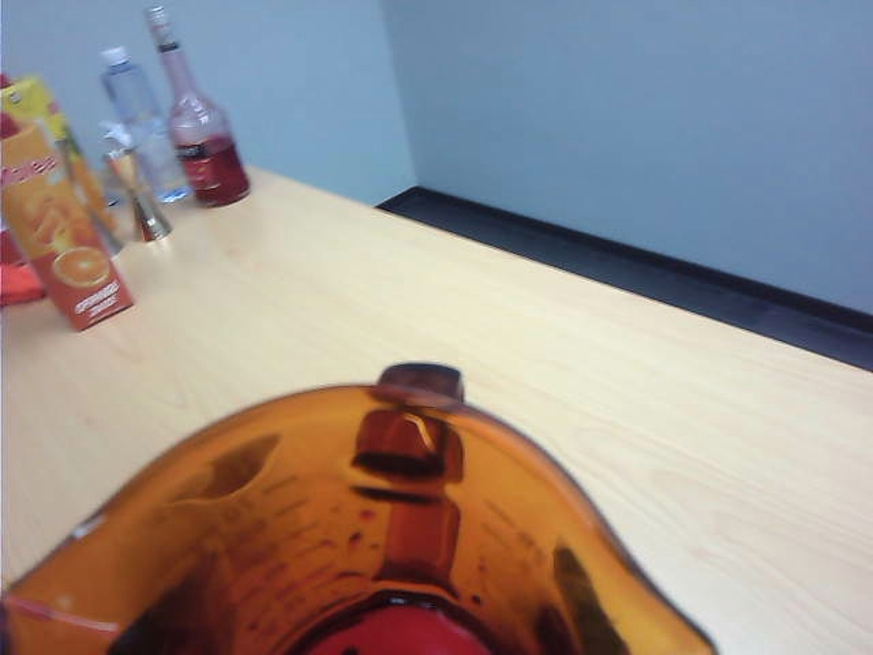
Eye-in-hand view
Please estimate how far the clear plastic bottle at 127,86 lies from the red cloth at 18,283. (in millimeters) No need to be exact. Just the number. 336
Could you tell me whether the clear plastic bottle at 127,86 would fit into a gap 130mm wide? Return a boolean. true
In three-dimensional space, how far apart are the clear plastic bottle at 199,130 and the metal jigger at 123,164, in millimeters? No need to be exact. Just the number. 120
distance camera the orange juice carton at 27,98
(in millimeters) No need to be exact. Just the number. 814
